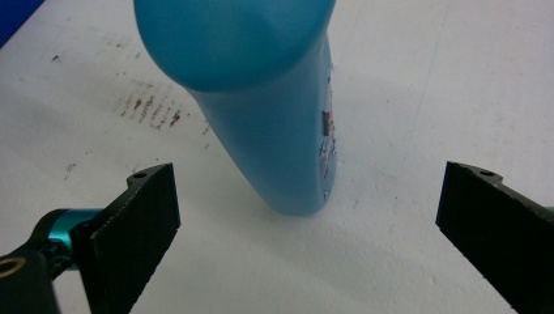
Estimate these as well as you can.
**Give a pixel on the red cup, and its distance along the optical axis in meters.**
not in the image

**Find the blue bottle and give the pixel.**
(261, 110)

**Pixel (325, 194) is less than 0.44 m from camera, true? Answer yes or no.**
yes

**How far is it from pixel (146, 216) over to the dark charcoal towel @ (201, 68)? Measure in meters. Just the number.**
can't see any dark charcoal towel

